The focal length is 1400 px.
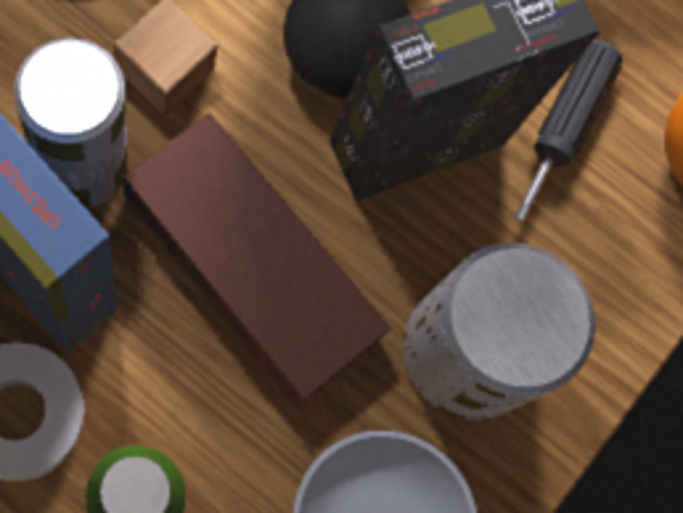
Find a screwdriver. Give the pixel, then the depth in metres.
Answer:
[573,112], 0.803 metres

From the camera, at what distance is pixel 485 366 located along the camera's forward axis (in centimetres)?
67.5

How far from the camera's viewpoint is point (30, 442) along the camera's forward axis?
727mm

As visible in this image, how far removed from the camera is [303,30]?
29.73 inches

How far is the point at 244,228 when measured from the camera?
747mm

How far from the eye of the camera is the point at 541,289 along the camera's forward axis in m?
0.69

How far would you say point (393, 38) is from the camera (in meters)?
0.63

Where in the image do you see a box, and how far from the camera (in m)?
(459, 78), 0.632 m

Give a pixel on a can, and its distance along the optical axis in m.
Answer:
(499,331), 0.680 m

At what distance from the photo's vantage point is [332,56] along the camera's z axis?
75.2cm
